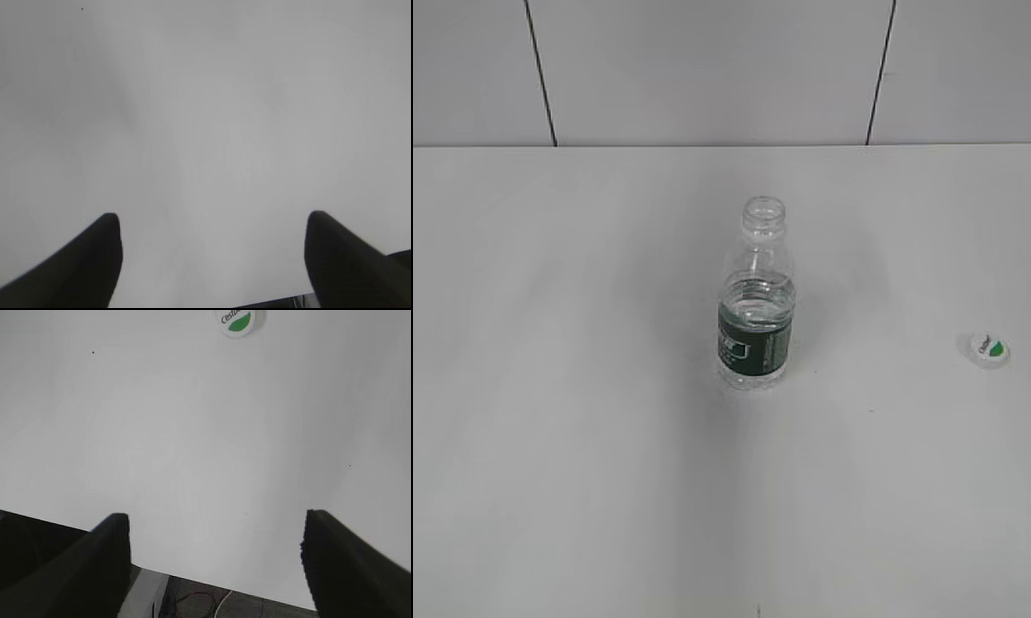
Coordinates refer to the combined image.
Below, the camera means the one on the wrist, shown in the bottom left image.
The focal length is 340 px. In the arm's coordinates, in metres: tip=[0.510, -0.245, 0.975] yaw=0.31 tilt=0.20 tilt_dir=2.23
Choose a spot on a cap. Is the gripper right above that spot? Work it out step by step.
Cap: at (238, 320)
Going straight down, the gripper lands at: (228, 443)
Offset right in the picture ~ 0.006 m
Offset up in the picture ~ 0.099 m
Picture right, in the arm's axes = (cos(yaw), sin(yaw)) = (cos(0.31), sin(0.31)) = (0.952, 0.305)
Picture up, in the arm's axes = (-sin(yaw), cos(yaw)) = (-0.305, 0.952)
Move = offset right * picture right + offset up * picture up = 0.006 * (0.952, 0.305) + 0.099 * (-0.305, 0.952) = (-0.024, 0.096) m
New position = tip + move = (0.510, -0.245) + (-0.024, 0.096) = (0.486, -0.149) m
Length of the move = sqrt((-0.024)**2 + 0.096**2) = 0.099 m
Lined up (within 0.02 m)? 0.099 >= 0.02, so no
